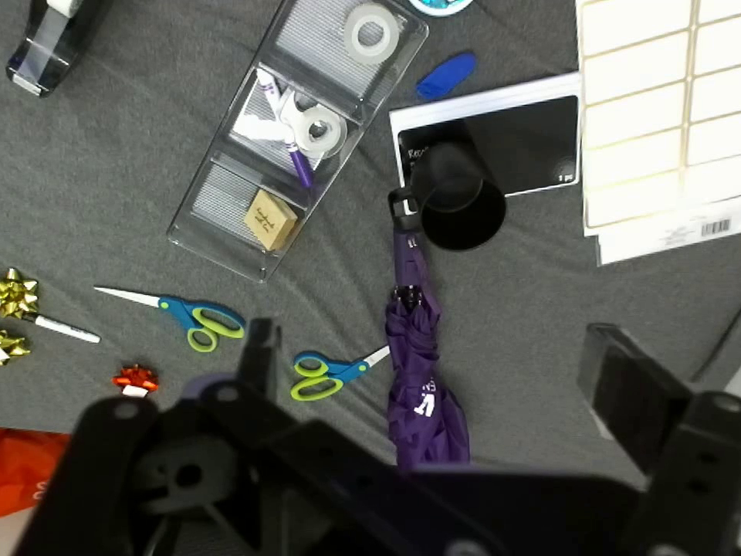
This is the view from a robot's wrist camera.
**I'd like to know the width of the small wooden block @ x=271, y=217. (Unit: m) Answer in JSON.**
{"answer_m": 0.055}

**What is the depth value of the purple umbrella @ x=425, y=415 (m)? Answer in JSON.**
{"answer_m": 0.786}

